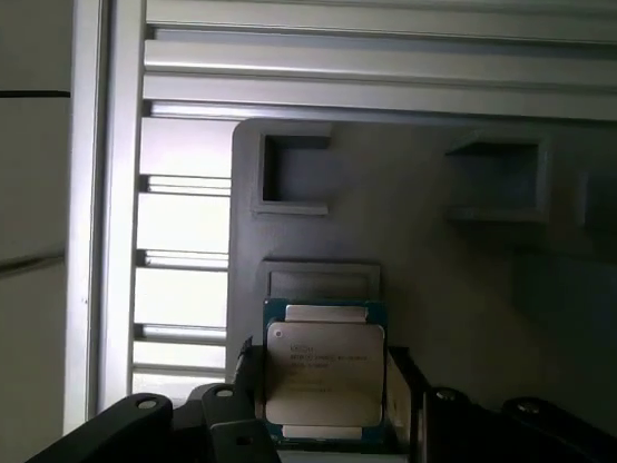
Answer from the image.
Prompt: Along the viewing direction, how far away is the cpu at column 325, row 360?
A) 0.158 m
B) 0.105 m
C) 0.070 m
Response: A

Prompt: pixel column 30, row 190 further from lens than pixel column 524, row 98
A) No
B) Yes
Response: B

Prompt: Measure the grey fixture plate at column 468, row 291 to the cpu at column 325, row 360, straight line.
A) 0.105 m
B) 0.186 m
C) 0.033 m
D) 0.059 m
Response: A

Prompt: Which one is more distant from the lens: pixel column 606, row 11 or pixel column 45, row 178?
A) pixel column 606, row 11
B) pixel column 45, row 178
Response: B

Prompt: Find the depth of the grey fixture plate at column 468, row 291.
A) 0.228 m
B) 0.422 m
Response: A

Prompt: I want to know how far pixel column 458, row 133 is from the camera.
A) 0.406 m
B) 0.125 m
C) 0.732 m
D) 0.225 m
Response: D

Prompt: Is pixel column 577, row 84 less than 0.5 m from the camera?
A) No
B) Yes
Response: B

